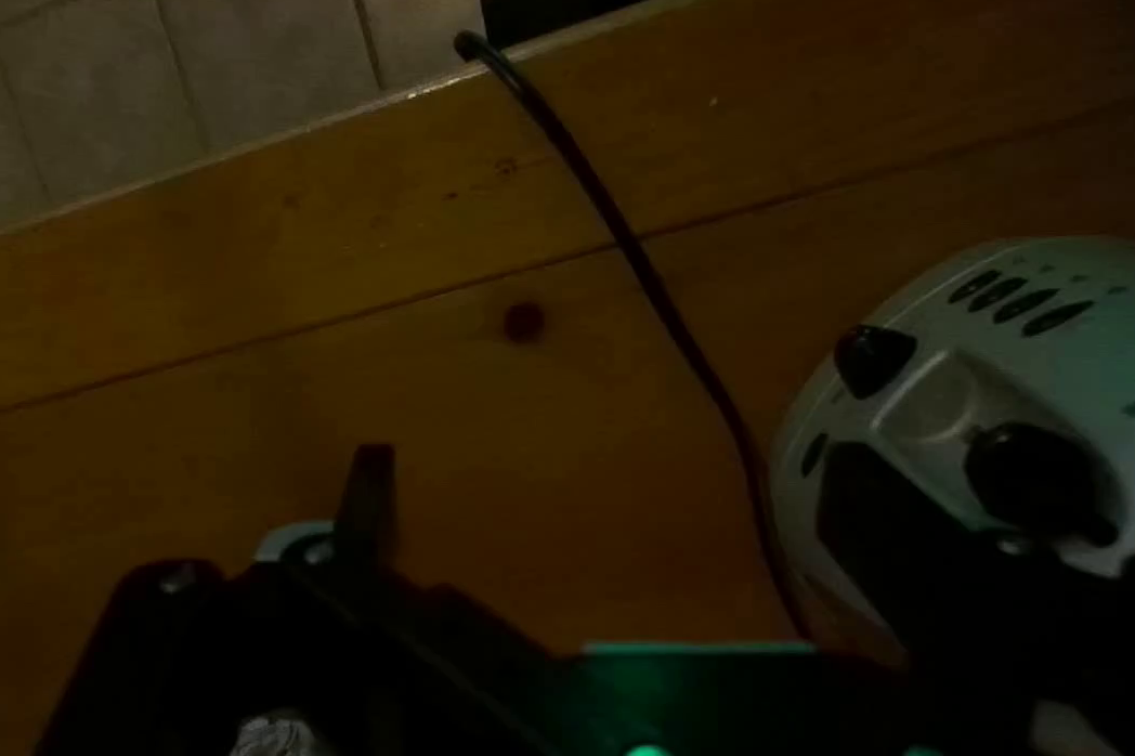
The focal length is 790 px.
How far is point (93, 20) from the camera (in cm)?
122.9
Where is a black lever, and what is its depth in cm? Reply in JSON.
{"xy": [1032, 479], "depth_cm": 17.3}
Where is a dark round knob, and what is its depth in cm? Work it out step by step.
Position in the image: (875, 360)
Opposite edges: (844, 381), (894, 330)
Apparent size = √((894 − 844)² + (381 − 330)²) = 71 px
True size ≈ 2.1 cm
Distance from the camera = focal length × true size ÷ apparent size = 790 × 2.1 ÷ 71 = 23.4 cm
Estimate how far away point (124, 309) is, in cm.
38.6
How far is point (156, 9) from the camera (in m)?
1.203
